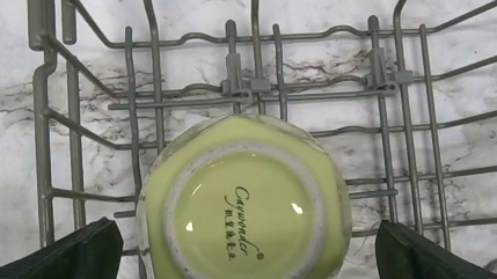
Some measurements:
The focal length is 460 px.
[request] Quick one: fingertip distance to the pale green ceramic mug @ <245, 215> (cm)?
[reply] about 1.5 cm
